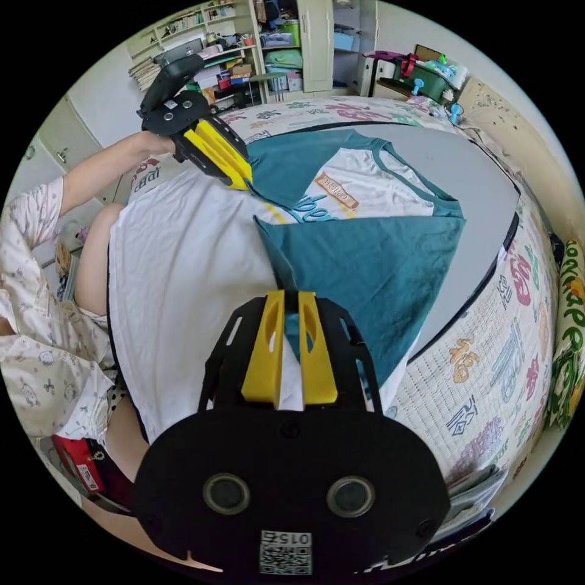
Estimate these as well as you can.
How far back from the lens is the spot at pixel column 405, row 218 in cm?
17.0 cm
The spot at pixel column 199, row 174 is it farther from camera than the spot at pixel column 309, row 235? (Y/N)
Y
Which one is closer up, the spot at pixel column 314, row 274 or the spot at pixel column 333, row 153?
the spot at pixel column 314, row 274
